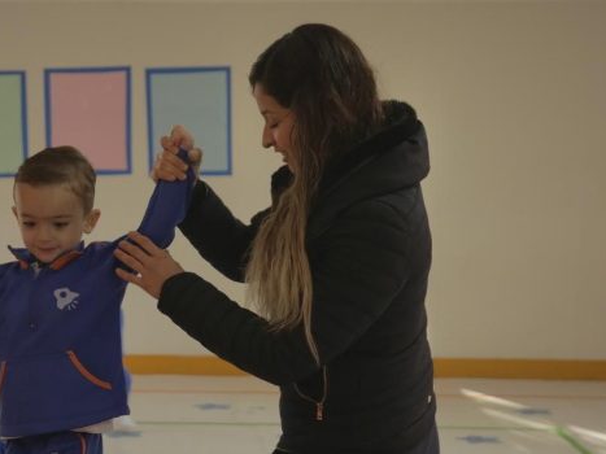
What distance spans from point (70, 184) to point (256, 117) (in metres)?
3.84

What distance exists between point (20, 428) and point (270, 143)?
0.77 m

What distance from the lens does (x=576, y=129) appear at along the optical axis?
5854 mm

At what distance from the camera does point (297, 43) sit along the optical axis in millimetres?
1605

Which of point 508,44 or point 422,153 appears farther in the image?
point 508,44

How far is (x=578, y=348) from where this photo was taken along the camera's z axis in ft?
19.5

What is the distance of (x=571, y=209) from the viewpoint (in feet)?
19.3

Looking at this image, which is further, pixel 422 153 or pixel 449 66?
pixel 449 66

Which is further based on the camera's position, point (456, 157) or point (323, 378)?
point (456, 157)

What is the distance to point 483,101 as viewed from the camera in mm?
5788

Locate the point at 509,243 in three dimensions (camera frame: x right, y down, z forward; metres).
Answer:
(1.24, 0.10, 5.86)

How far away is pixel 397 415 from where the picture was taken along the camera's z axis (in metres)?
1.65

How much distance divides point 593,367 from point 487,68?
1946 millimetres

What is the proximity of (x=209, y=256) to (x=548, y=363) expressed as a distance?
4319 mm

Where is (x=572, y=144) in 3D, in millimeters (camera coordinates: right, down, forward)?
(1609, -498, 5851)

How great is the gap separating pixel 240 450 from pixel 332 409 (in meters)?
2.53

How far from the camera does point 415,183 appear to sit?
162cm

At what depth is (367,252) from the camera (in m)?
1.51

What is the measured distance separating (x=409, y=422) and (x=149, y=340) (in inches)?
165

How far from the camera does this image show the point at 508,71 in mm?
5794

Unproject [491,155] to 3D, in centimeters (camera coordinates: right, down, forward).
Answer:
(113, -44, 581)
